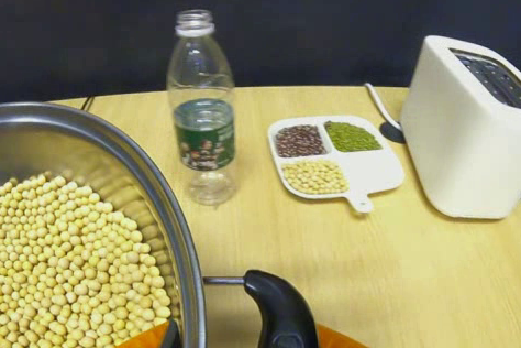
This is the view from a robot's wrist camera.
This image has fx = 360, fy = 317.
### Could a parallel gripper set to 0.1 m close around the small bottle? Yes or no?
yes

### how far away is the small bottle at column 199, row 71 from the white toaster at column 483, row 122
approximately 0.262 m

